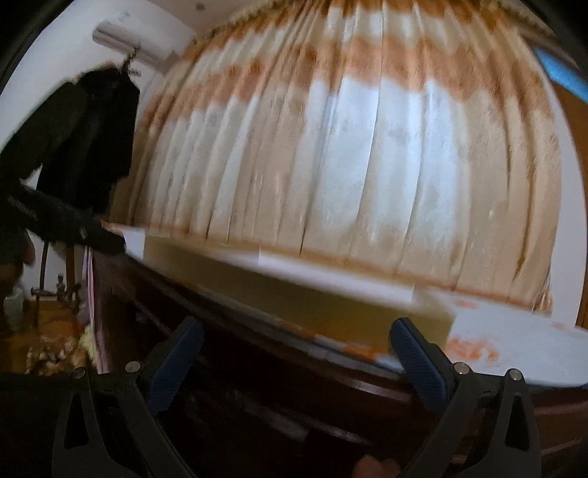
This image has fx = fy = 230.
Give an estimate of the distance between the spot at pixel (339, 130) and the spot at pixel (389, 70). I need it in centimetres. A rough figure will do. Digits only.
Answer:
35
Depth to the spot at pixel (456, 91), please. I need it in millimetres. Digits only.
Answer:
501
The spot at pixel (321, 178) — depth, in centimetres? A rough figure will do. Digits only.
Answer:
71
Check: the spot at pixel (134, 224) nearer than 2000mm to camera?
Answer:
Yes.
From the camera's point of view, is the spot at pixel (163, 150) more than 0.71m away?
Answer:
Yes.
